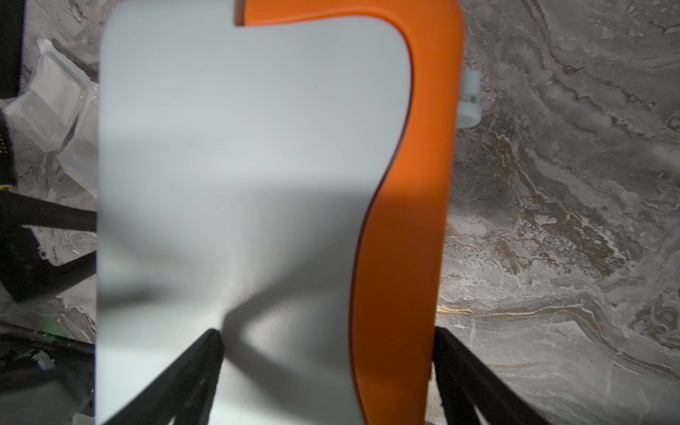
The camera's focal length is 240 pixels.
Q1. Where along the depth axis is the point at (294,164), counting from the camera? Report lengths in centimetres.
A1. Estimated at 8.2 centimetres.

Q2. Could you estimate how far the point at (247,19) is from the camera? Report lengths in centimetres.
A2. The camera is 8.4 centimetres from the point at (247,19).

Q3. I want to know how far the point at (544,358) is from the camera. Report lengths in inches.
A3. Maybe 8.2 inches.

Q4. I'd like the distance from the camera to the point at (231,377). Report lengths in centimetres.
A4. 9.5 centimetres, roughly.

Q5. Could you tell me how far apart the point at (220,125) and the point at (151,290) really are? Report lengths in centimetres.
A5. Just about 7.1 centimetres.

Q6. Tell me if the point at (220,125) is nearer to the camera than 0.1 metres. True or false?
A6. True

